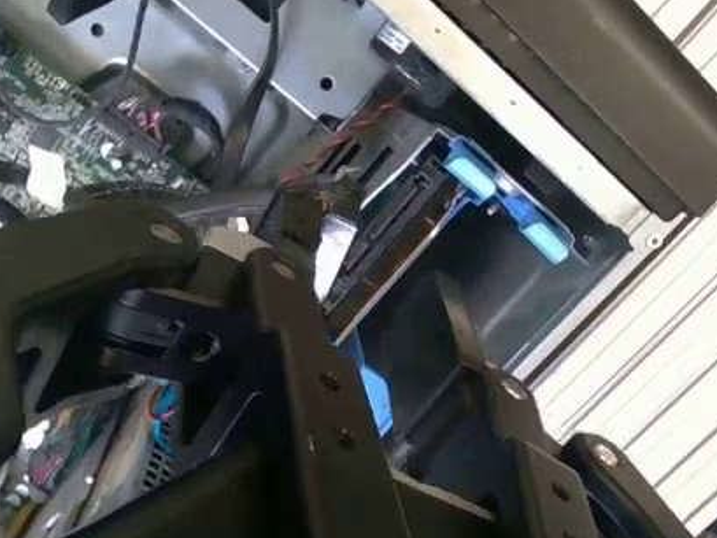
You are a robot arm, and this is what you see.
Depth to the surface at [97, 70], please.
A: 323 millimetres
B: 171 millimetres
C: 612 millimetres

A

Let me check the distance from the surface at [581, 395] to the surface at [304, 339].
A: 199 millimetres
B: 361 millimetres

B

Does the surface at [472, 246] appear closer to the camera than the surface at [351, 424] in this picture?
A: Yes
B: No

B

Please report the distance between the lens and the surface at [388, 516].
A: 46 millimetres
B: 74 millimetres

B

Under 100 millimetres from the camera, the surface at [556, 188]?
A: Yes
B: No

B

What depth does the camera see the surface at [304, 339] at?
A: 140 millimetres
B: 97 millimetres

B

Estimate depth: the surface at [581, 395].
A: 421 millimetres
B: 135 millimetres
C: 239 millimetres
D: 743 millimetres

A

